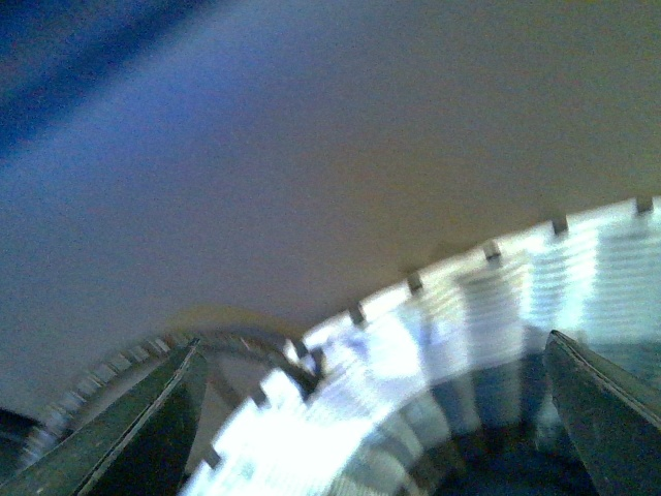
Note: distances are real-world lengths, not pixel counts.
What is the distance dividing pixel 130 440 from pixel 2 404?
0.281m

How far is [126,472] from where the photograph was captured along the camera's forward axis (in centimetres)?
7.0

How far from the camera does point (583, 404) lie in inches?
3.41

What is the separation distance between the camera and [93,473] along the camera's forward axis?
0.205 feet

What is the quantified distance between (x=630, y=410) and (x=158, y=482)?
0.090 m

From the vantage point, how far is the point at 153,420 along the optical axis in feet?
0.251

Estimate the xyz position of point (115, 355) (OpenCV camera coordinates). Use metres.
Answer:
(-0.133, 0.064, 0.252)

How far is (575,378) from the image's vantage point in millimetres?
88

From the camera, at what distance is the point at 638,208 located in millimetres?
197

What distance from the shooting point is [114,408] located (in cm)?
7.5

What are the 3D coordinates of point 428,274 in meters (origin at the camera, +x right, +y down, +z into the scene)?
(0.053, 0.012, 0.225)

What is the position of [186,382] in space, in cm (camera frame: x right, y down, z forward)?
(-3.1, 2.8, 8.9)

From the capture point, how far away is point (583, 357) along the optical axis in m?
0.089

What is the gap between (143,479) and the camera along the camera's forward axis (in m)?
0.075
